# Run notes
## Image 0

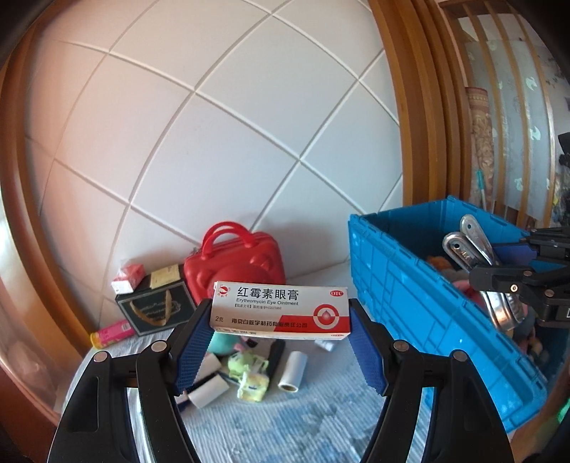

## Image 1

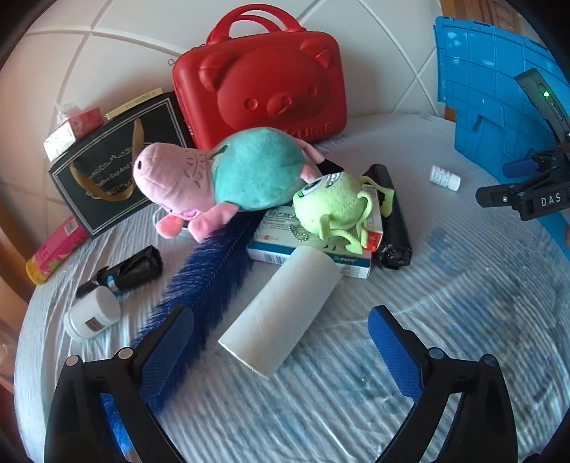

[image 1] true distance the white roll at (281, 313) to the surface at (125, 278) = 8 inches
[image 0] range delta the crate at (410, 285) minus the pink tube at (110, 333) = -10 inches
